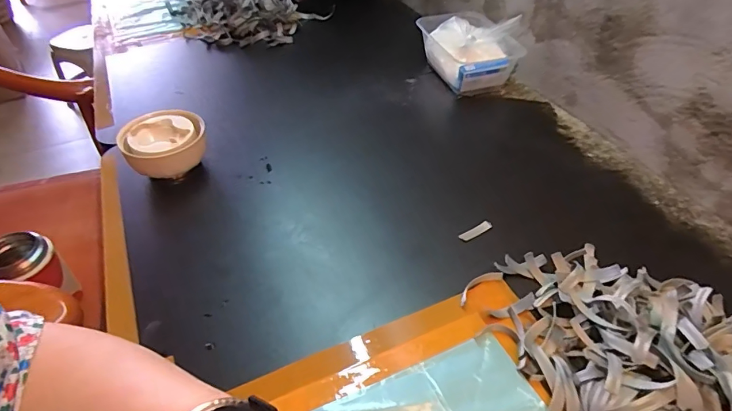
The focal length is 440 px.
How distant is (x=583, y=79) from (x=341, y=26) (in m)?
0.505

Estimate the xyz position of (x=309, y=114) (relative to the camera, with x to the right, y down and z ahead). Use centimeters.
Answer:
(-8.1, -13.2, 63.1)

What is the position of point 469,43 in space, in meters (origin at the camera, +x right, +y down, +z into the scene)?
(0.154, -0.241, 0.646)

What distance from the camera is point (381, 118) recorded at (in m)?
0.607

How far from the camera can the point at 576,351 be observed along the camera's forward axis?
0.341 meters

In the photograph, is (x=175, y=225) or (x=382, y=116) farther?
(x=382, y=116)

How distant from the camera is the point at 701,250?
0.427 meters

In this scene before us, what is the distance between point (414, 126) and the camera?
1.951 ft

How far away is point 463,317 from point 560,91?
0.401 metres

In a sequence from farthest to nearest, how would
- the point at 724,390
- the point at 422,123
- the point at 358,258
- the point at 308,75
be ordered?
the point at 308,75 → the point at 422,123 → the point at 358,258 → the point at 724,390

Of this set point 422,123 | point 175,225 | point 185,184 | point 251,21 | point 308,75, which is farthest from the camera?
point 251,21

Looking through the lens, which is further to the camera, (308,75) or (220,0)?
(220,0)

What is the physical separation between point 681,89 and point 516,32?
9.85 inches

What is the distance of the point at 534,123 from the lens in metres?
0.593

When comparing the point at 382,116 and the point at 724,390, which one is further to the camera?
the point at 382,116

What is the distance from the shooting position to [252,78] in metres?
0.719

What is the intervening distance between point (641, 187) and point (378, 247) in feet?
1.029

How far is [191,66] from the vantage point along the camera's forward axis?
74.1cm

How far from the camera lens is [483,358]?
34.6cm

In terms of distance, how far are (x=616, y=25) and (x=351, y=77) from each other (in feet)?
1.242

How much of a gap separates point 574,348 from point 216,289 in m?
0.308

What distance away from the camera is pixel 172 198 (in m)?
0.492

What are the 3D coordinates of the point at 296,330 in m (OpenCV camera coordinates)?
(-0.059, 0.105, 0.367)
